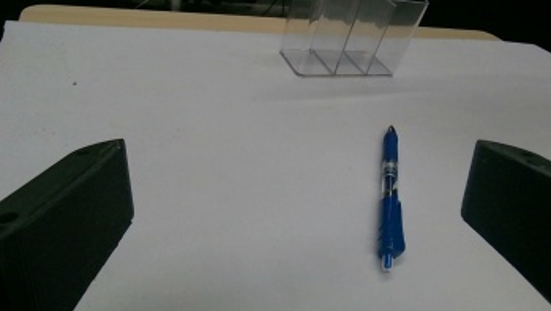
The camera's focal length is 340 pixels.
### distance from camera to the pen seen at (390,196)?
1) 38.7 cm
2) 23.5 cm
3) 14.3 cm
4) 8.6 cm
2) 23.5 cm

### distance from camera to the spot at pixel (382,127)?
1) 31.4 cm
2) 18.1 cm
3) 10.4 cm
1) 31.4 cm

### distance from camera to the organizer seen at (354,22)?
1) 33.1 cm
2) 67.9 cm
1) 33.1 cm

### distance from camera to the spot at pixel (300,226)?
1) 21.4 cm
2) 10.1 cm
1) 21.4 cm

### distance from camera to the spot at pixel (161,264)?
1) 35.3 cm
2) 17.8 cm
2) 17.8 cm

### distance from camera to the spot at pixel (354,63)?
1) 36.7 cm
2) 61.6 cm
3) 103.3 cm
1) 36.7 cm

